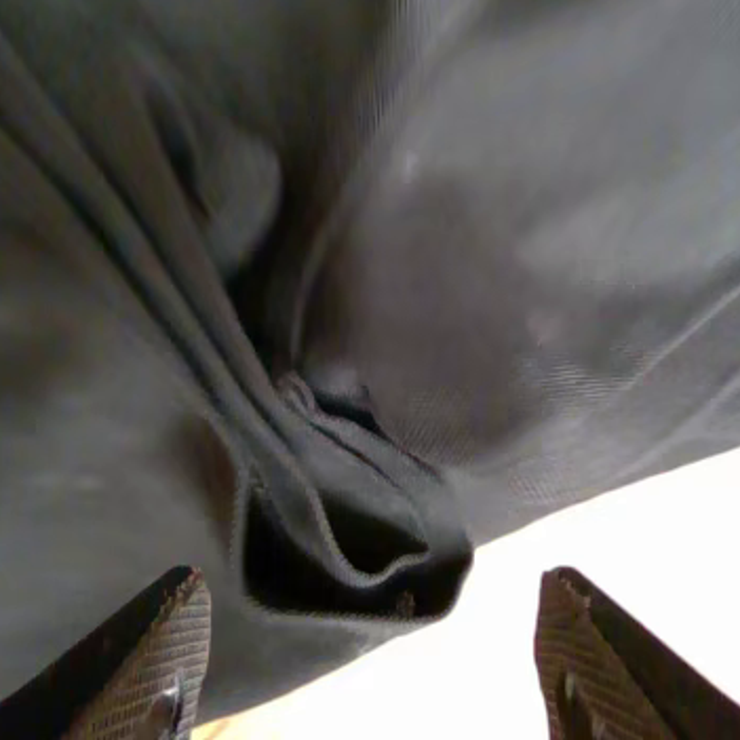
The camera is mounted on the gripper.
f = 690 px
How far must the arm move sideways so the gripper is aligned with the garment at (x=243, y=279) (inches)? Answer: Left 1in.
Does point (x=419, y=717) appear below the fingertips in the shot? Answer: Yes.
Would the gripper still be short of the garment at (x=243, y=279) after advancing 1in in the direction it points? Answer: Yes.
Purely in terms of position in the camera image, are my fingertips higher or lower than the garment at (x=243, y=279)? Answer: Lower.
